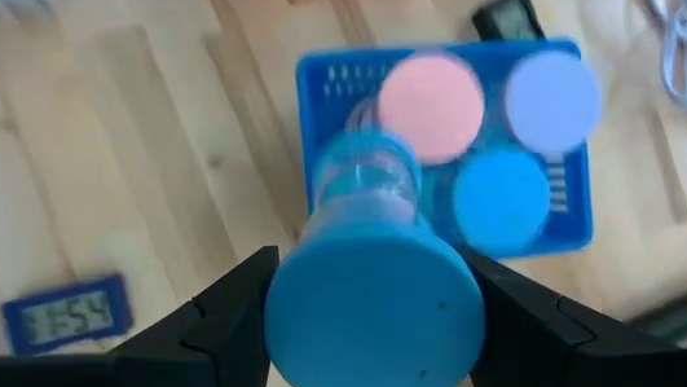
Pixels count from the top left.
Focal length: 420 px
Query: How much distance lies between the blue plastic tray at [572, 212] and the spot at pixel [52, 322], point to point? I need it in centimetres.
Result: Around 29.5 cm, point to point.
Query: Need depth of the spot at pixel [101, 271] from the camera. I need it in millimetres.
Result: That's 250 mm.
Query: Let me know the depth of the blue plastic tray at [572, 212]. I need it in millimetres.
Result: The blue plastic tray at [572, 212] sits about 223 mm away.
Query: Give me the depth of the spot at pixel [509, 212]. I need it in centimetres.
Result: Maybe 17.6 cm.
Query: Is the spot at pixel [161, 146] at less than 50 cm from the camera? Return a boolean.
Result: True
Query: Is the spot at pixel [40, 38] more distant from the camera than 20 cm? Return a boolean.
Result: True
